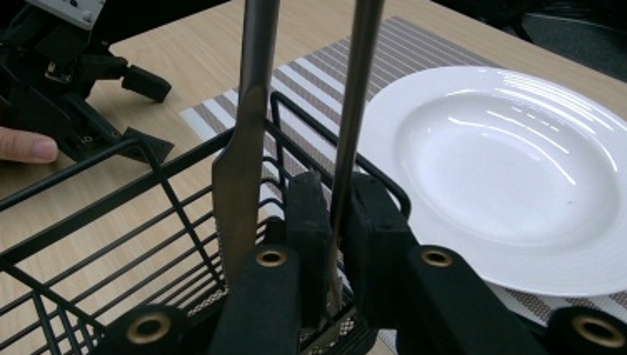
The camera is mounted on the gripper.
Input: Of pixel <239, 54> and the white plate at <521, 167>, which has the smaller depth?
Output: The white plate at <521, 167> is the nearer one.
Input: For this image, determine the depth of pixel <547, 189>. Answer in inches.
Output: I'd estimate 10.9 in.
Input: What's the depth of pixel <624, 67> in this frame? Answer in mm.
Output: Around 1456 mm.
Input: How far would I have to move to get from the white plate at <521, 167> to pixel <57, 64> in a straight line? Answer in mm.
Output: I'd say 351 mm.
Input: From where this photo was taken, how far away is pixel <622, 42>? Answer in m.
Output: I'd estimate 1.568 m.
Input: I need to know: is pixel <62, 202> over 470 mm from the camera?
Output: Nope.
